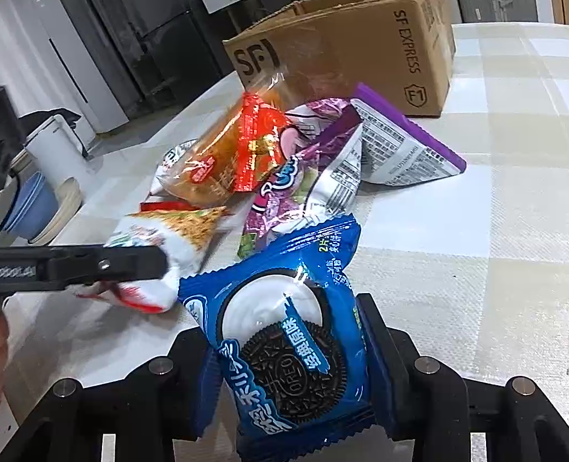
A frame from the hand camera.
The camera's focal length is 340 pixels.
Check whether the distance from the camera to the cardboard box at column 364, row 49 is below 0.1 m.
No.
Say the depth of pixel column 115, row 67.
2.26 m.
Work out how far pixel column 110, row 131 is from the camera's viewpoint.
2.96 m.
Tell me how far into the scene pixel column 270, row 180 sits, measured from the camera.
0.18 m.
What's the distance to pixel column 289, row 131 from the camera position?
0.20 m.
